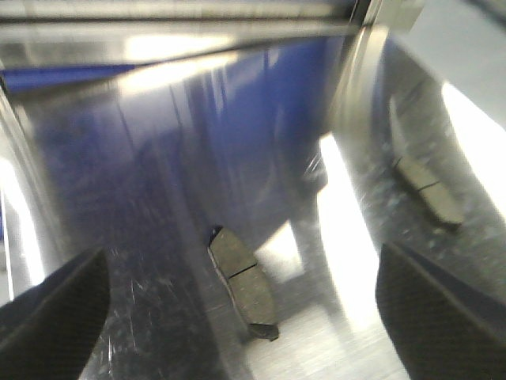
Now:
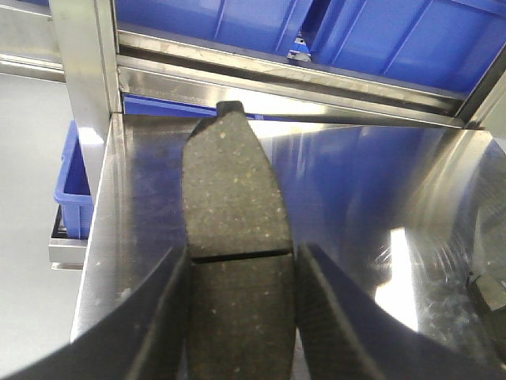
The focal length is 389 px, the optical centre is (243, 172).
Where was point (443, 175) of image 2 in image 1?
[352, 77]
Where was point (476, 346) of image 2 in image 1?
[411, 220]
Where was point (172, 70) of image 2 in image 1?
[48, 34]
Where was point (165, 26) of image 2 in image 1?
out of view
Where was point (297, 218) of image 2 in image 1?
[227, 154]
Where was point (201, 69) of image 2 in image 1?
[80, 24]
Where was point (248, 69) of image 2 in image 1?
[133, 16]
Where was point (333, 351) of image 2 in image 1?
on the gripper
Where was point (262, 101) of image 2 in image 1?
[159, 45]
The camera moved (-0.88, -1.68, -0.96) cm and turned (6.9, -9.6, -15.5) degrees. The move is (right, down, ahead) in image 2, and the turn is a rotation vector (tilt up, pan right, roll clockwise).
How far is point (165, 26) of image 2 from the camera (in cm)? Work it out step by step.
Match in image 1: out of view, so can't triangulate
Estimated depth ~ 57.7 cm
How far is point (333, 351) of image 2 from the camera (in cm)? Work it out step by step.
Match in image 1: it moves with the camera, so can't triangulate
Estimated depth ~ 6.5 cm
